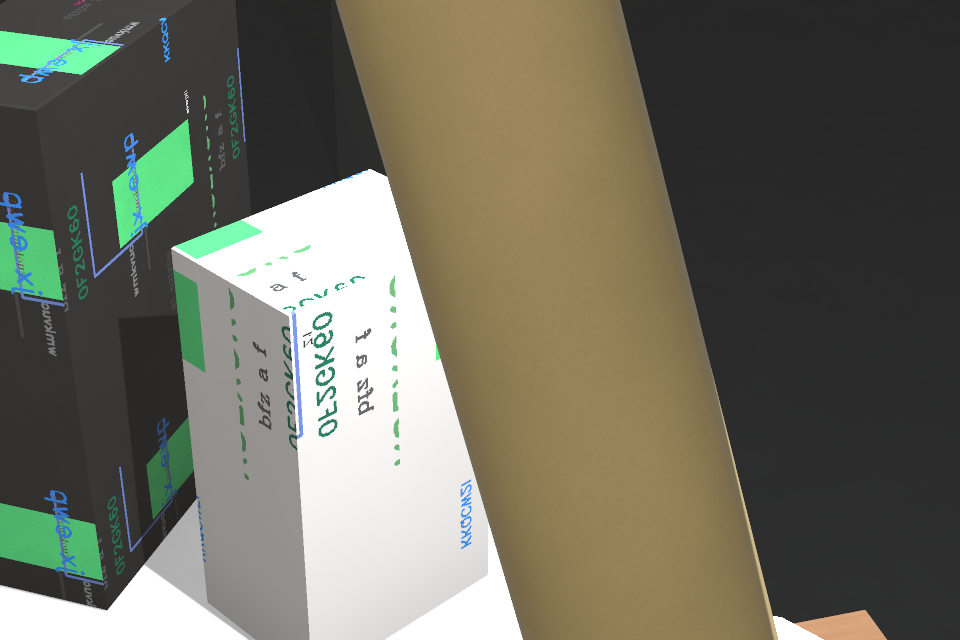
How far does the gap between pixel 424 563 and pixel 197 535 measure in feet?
0.356

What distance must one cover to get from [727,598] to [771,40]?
2.600 m

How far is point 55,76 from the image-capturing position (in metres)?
0.550

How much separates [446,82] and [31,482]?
15.07 inches

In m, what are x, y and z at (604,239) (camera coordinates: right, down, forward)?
(0.021, -0.014, 0.285)

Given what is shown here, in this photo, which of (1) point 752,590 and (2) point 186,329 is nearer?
(1) point 752,590

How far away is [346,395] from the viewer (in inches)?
21.73

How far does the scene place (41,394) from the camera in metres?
0.587

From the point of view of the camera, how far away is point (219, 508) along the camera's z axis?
600 millimetres

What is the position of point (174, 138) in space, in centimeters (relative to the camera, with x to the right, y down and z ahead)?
(-11.4, -6.8, 62.0)

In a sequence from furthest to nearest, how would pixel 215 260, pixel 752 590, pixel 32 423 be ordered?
pixel 32 423 > pixel 215 260 > pixel 752 590

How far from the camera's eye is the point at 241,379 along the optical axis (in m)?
0.555

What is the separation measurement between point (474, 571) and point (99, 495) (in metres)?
0.145

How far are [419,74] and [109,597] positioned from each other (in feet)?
1.324

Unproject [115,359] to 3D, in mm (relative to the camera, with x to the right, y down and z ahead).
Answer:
(-133, 14, 605)

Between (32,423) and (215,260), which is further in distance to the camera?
(32,423)

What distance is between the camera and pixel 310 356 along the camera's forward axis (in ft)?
1.747

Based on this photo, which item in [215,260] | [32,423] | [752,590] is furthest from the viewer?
[32,423]

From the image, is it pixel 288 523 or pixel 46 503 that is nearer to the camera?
pixel 288 523

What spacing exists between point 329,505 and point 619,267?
29.8cm

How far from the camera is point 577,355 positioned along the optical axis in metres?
0.288

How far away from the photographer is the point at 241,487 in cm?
58.2

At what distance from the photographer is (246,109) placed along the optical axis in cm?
255.4
